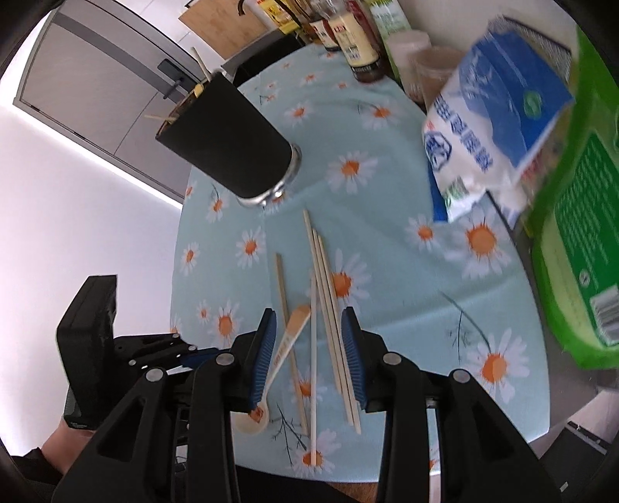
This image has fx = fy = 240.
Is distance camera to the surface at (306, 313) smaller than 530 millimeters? Yes
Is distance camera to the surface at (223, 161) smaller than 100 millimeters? No
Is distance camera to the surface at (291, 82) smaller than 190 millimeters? No
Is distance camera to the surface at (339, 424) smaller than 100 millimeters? No
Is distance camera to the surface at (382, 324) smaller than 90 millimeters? No
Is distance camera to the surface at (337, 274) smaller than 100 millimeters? No
